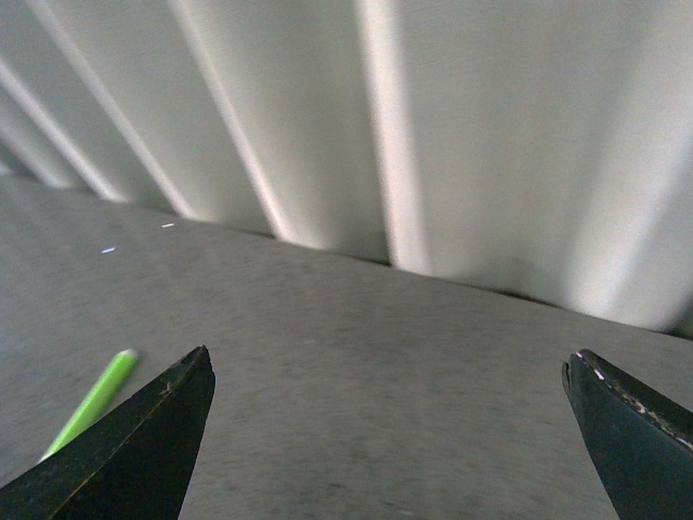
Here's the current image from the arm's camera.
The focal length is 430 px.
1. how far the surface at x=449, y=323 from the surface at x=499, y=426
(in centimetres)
9.4 centimeters.
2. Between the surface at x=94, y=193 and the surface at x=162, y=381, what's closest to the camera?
The surface at x=162, y=381.
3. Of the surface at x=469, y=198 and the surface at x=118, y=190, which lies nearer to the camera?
The surface at x=469, y=198.
